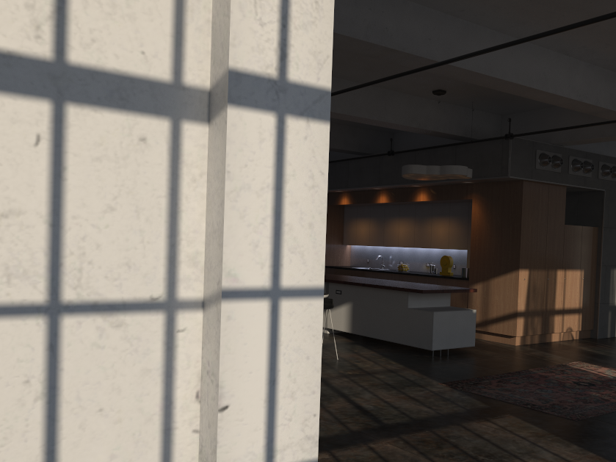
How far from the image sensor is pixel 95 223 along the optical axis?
202cm

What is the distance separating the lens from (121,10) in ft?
6.78

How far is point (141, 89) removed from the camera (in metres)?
2.10

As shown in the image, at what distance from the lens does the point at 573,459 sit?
15.6ft

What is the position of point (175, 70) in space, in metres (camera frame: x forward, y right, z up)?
(2.16, -0.43, 0.52)

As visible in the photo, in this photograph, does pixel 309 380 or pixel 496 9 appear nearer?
pixel 309 380

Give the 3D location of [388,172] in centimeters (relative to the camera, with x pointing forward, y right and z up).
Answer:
(1246, 155, 111)

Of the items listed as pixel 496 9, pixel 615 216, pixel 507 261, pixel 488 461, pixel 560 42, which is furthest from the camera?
pixel 615 216

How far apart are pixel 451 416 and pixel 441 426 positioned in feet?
1.26

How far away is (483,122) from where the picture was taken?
11.3 metres

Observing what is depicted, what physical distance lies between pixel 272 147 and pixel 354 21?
4.21 meters

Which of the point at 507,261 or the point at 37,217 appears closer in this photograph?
the point at 37,217

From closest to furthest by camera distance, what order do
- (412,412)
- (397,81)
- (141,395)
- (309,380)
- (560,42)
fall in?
(141,395) < (309,380) < (412,412) < (560,42) < (397,81)

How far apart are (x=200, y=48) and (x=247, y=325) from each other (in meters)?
0.93

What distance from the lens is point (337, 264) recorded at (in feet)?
49.9

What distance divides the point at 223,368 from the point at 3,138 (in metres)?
0.93

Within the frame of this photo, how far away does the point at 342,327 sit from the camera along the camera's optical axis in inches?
425

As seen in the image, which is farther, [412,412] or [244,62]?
[412,412]

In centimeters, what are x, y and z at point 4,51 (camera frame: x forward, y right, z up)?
(189, -84, 50)

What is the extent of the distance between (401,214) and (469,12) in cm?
728

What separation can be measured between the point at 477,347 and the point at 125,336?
28.9 feet

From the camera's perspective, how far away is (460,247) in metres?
12.2

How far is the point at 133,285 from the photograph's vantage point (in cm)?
208
